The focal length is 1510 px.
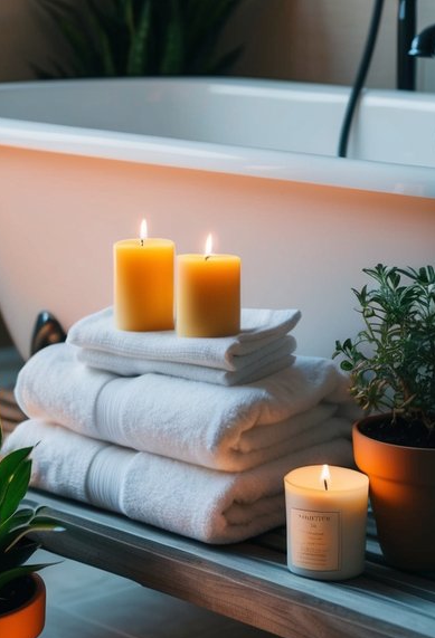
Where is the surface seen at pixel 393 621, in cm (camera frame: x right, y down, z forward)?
(17, 30, 154)

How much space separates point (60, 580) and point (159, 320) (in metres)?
0.60

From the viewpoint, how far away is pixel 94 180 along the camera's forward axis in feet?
7.85

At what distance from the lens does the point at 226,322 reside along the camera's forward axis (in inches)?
72.0

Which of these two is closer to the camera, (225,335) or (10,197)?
(225,335)

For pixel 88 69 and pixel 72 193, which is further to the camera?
pixel 88 69

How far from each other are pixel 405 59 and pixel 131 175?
89 cm

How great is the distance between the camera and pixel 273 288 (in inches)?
86.2

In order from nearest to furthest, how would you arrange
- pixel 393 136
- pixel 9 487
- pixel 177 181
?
pixel 9 487, pixel 177 181, pixel 393 136

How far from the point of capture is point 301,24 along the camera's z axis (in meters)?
3.44

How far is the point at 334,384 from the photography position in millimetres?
1867

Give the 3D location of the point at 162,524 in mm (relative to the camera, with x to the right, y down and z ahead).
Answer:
(-64, 239, 1782)

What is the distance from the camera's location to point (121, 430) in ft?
6.01

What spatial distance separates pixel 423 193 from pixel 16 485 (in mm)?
613

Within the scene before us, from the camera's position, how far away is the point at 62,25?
10.9 feet

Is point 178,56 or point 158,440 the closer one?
point 158,440

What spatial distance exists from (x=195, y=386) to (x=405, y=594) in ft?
1.17

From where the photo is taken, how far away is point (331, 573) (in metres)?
1.65

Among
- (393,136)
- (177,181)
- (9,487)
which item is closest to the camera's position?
(9,487)

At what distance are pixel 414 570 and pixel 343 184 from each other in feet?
1.74

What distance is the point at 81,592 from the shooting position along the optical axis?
7.51 ft

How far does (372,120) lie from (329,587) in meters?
1.43

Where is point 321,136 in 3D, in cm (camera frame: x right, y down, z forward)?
(21, -36, 299)
